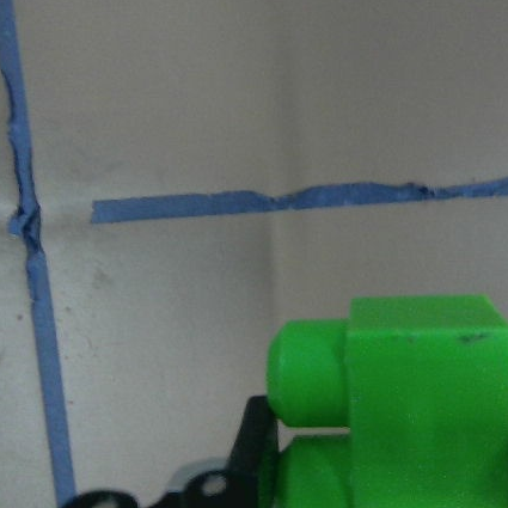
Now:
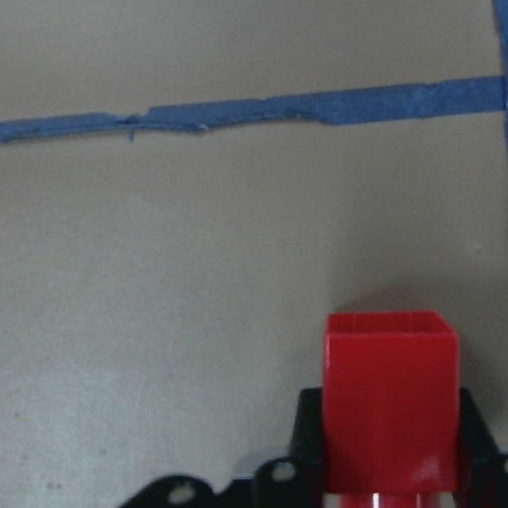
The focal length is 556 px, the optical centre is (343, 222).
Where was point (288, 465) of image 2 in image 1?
on the gripper
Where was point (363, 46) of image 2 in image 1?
out of view
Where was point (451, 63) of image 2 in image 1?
out of view
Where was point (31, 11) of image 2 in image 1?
out of view
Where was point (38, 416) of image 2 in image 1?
out of view
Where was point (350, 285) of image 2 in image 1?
out of view
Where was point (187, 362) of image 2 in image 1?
out of view
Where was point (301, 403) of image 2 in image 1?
on the gripper
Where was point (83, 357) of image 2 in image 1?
out of view
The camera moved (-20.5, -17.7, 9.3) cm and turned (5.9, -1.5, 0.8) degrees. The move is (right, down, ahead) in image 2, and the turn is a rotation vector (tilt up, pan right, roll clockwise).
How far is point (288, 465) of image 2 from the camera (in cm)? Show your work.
Match in image 1: it moves with the camera, so can't triangulate
Depth ≈ 11.3 cm
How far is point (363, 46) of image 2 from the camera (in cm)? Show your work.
Match in image 1: out of view, so can't triangulate
Depth ≈ 16.1 cm
